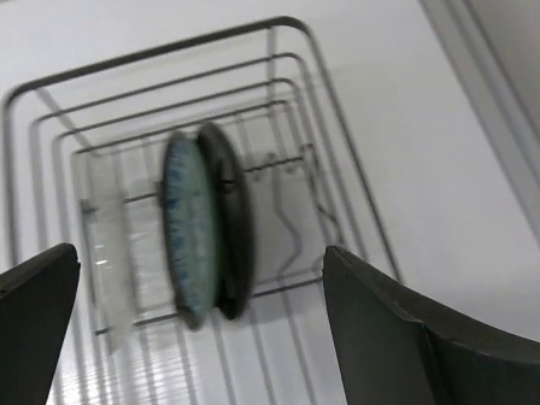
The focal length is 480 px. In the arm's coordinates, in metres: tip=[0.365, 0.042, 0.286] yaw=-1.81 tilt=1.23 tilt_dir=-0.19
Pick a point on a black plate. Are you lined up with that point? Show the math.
Black plate: at (226, 171)
Where the gripper would land if lowered straight down: (258, 327)
Offset right in the picture ≈ -0.008 m
Offset up in the picture ≈ 0.083 m
Picture right, in the arm's axes = (cos(yaw), sin(yaw)) = (cos(-1.81), sin(-1.81)) = (-0.237, -0.972)
Picture up, in the arm's axes = (-sin(yaw), cos(yaw)) = (0.972, -0.237)
Move = offset right × picture right + offset up × picture up = -0.008 × (-0.237, -0.972) + 0.083 × (0.972, -0.237) = (0.083, -0.012) m
Target = tip + move = (0.365, 0.042) + (0.083, -0.012) = (0.448, 0.030) m
Length of the move = √(0.083² + (-0.012)²) = 0.084 m
Lined up (within 0.02 m)? 0.084 ≥ 0.02, so no
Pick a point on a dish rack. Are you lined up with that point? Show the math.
Dish rack: at (228, 403)
Where the gripper would land if lowered straight down: (258, 327)
Offset right in the picture ≈ -0.026 m
Offset up in the picture ≈ -0.059 m
Picture right, in the arm's axes = (cos(yaw), sin(yaw)) = (cos(-1.81), sin(-1.81)) = (-0.237, -0.972)
Picture up, in the arm's axes = (-sin(yaw), cos(yaw)) = (0.972, -0.237)
Move = offset right × picture right + offset up × picture up = -0.026 × (-0.237, -0.972) + (-0.059) × (0.972, -0.237) = (-0.051, 0.039) m
Target = tip + move = (0.365, 0.042) + (-0.051, 0.039) = (0.314, 0.081) m
Length of the move = √((-0.051)² + 0.039²) = 0.064 m
Lined up (within 0.02 m)? 0.064 ≥ 0.02, so no
